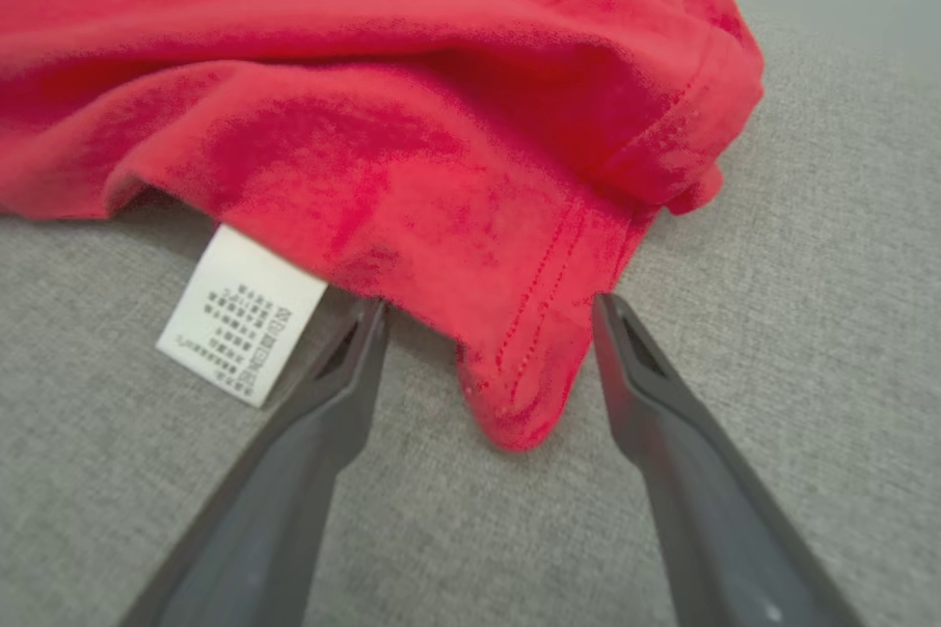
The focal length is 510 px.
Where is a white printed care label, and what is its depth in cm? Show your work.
Position in the image: (250, 296)
Opposite edges: (205, 379), (274, 254)
Apparent size = √((274 − 205)² + (379 − 254)²) = 143 px
Physical size ≈ 3.1 cm
Depth = focal length × physical size / apparent size = 510 × 3.1 / 143 = 11.1 cm
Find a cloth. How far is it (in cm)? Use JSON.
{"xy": [435, 97], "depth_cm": 12.2}
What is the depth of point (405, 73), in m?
0.122
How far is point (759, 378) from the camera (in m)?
0.117
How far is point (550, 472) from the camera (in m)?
0.103
